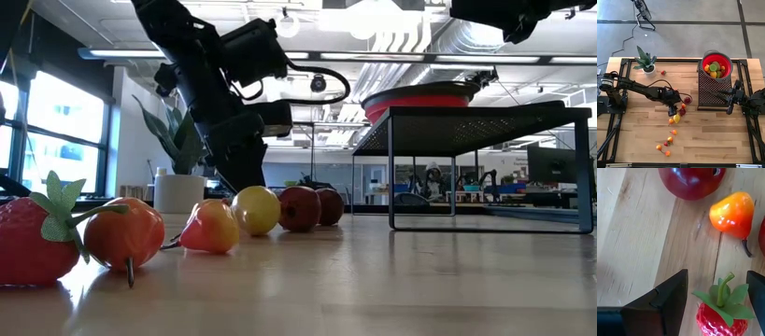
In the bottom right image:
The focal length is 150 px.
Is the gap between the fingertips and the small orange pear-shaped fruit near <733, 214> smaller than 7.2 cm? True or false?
true

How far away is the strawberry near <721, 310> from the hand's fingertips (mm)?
26 mm

